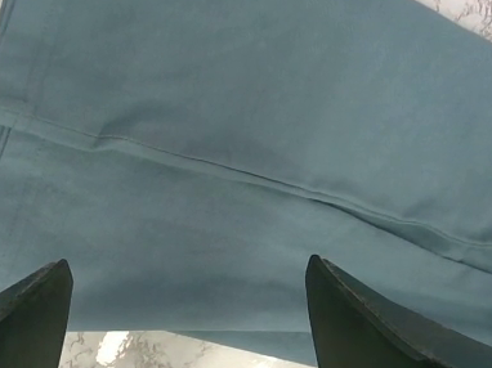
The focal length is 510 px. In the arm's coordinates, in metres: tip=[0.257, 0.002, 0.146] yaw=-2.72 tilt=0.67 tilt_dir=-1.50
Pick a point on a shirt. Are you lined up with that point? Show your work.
Shirt: at (262, 117)
Where the gripper would land if it went straight down: (122, 182)
Gap right in the picture ≈ 0.081 m
Gap up in the picture ≈ 0.033 m
Picture right, in the arm's axes = (cos(yaw), sin(yaw)) = (cos(-2.72), sin(-2.72)) = (-0.912, -0.409)
Picture up, in the arm's axes = (-sin(yaw), cos(yaw)) = (0.409, -0.912)
Move = gap right × picture right + gap up × picture up = 0.081 × (-0.912, -0.409) + 0.033 × (0.409, -0.912) = (-0.060, -0.063) m
Target = tip + move = (0.257, 0.002) + (-0.060, -0.063) = (0.197, -0.061) m
Length of the move = √((-0.060)² + (-0.063)²) = 0.087 m
Lined up (within 0.02 m)? 0.087 ≥ 0.02, so no
